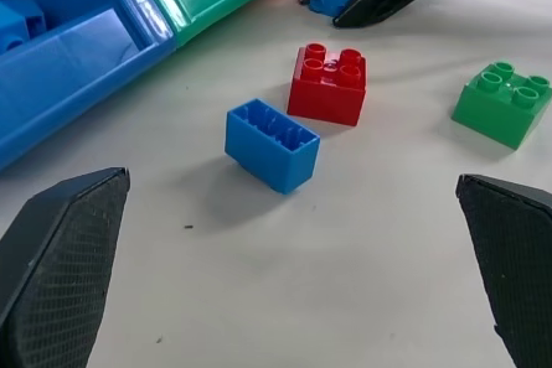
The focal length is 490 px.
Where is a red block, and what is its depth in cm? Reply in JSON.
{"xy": [328, 86], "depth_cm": 20.1}
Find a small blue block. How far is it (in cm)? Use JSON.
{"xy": [269, 145], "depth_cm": 16.4}
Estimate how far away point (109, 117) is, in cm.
19.7
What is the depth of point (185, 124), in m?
0.199
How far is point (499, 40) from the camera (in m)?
0.283
